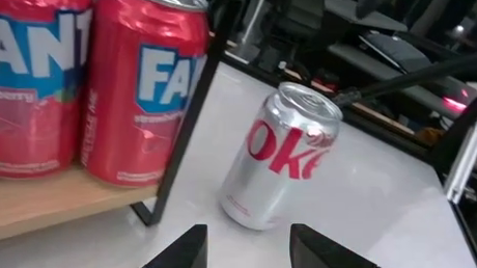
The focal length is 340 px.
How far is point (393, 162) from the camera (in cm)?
57.7
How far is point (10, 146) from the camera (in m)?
0.18
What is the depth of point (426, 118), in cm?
81.3
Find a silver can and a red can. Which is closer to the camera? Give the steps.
Silver can: at (292, 133), depth ≈ 25.1 cm
Red can: at (149, 34), depth ≈ 16.4 cm
Depths: 16.4 < 25.1
Closer: red can
